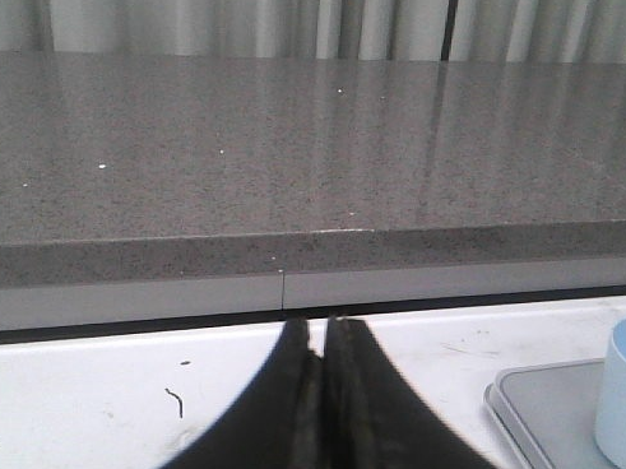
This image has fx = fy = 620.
From the lens, the surface at [287, 223] is about 55.7 centimetres away.
The surface at [213, 411] sits 48.6 centimetres from the camera.
Of the two, the surface at [545, 349] and the surface at [291, 337], the farther is the surface at [545, 349].
The range from the camera to the surface at [287, 408] is 8.6 centimetres.
The camera is separated from the surface at [357, 442] by 8.1 centimetres.
The image puts the surface at [139, 237] at a depth of 52.2 centimetres.
Between the surface at [287, 223] and the surface at [287, 408], the distance is 47.2 centimetres.
The surface at [357, 442] and the surface at [291, 337] are 3.7 centimetres apart.
